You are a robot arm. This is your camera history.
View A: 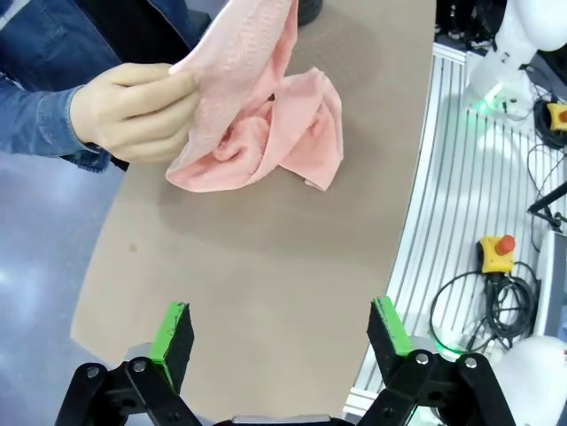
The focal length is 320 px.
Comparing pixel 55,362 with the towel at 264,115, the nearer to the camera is the towel at 264,115.
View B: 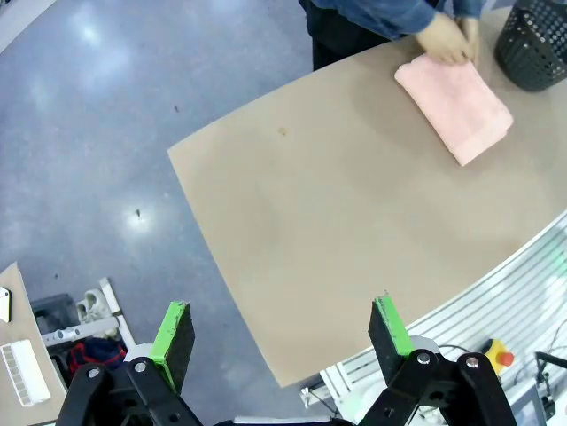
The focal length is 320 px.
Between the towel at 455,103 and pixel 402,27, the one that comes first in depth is pixel 402,27.
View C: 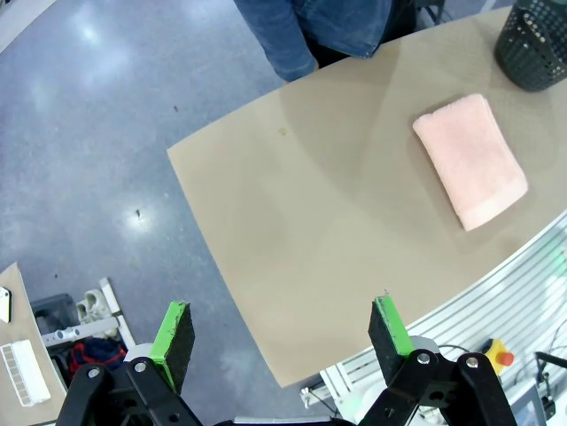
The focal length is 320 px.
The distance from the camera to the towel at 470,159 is 0.59 metres.
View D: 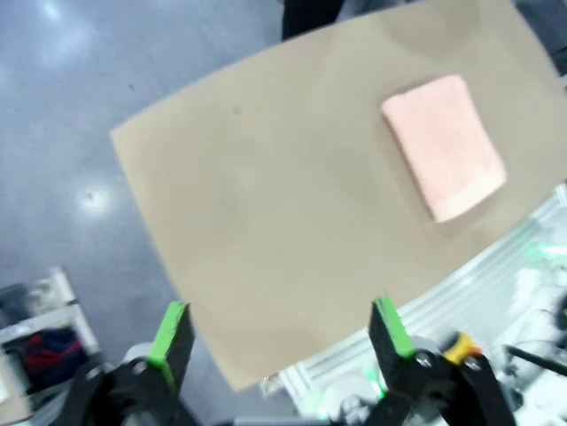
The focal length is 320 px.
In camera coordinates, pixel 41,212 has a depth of 1.46 metres.
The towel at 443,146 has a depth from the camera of 0.56 metres.
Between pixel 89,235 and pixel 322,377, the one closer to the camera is pixel 322,377.
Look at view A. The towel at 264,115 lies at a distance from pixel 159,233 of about 0.32 metres.
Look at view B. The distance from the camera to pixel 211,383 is 1.54 metres.
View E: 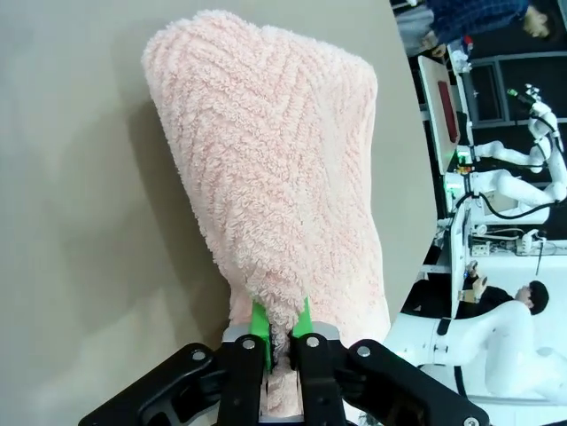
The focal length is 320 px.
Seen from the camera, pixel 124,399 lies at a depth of 0.08 metres.
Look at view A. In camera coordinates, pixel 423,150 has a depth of 0.76 metres.
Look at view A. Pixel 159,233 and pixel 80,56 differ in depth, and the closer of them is pixel 80,56.
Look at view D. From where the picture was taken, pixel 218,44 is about 1.53 metres away.
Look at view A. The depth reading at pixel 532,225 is 0.67 metres.
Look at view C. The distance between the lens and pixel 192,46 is 1.75 metres.
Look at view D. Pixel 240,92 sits 0.62 metres from the camera.
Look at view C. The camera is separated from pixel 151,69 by 1.76 metres.
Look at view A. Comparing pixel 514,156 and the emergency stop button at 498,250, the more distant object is pixel 514,156.
